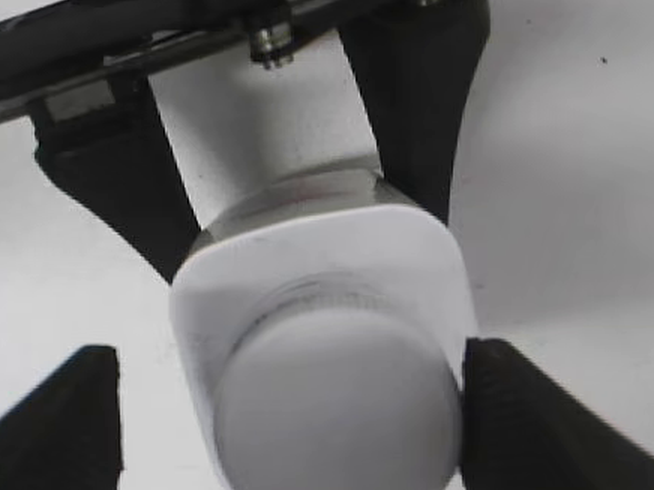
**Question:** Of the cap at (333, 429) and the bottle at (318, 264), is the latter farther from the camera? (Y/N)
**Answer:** Y.

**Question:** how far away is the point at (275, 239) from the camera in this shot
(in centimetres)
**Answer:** Around 13.4 cm.

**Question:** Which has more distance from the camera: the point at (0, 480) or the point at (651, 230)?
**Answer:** The point at (651, 230).

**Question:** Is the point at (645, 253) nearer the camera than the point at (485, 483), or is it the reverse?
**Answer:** The point at (485, 483).

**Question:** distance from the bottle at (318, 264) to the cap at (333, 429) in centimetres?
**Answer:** Around 3.4 cm.

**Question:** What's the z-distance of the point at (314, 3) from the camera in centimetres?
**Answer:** Around 15.0 cm.

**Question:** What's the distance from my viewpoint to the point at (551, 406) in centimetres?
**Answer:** Around 9.6 cm.

